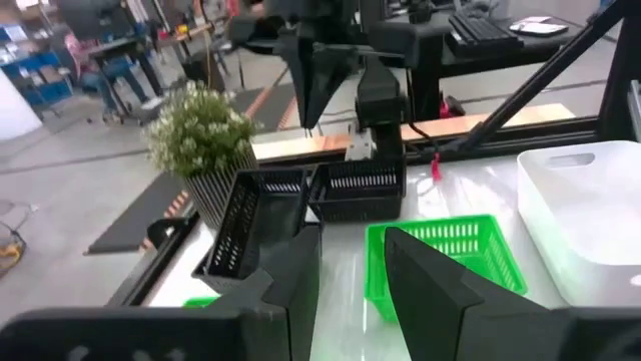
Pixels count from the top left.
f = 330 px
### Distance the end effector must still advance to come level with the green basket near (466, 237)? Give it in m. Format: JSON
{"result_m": 0.253}

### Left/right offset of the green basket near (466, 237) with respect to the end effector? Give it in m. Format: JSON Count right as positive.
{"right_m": 0.163}

